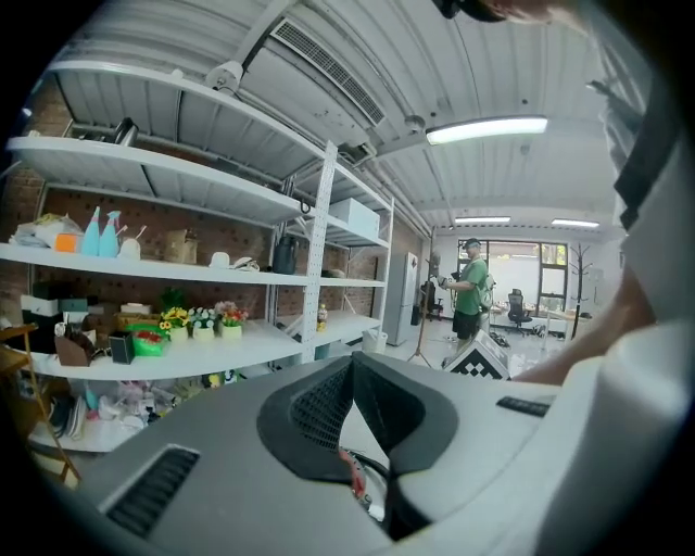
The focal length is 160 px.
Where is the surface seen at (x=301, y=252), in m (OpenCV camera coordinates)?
(-0.507, -0.258, 1.689)

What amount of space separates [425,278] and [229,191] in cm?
553.7

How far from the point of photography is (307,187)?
1443mm

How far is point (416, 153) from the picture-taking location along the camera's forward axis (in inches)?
76.84

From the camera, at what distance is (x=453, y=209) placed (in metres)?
3.014

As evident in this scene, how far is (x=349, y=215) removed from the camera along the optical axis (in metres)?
1.293

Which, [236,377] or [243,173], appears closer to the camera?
[236,377]

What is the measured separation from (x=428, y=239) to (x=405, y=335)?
3.679 m

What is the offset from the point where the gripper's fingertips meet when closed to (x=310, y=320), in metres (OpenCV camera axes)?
(-0.255, 0.224, 0.892)

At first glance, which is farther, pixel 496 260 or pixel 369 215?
pixel 496 260

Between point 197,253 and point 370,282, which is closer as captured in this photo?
point 197,253

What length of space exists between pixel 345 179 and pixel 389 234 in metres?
0.767

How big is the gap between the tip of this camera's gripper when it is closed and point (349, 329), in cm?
133.6

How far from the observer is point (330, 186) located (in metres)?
1.039

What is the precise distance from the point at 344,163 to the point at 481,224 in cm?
465.9

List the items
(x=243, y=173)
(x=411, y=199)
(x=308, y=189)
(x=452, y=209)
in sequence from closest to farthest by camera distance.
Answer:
(x=243, y=173) < (x=308, y=189) < (x=452, y=209) < (x=411, y=199)

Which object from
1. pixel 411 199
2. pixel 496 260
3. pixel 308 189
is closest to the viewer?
pixel 308 189

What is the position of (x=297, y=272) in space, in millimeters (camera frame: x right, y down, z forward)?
(-549, -51, 1679)

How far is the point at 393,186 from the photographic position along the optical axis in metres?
2.288

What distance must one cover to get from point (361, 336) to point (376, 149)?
2.799 m

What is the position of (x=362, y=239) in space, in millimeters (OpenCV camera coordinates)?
(128, -378, 1631)

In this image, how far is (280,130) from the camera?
69.5cm

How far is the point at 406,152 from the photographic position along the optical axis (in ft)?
5.664

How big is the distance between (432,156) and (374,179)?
0.936 meters

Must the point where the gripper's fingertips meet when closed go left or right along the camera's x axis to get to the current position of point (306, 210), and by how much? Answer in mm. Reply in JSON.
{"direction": "left", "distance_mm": 252}

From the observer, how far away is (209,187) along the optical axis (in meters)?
0.627

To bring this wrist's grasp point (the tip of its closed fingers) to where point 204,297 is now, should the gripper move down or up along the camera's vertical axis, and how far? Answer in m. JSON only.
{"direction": "down", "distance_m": 0.099}
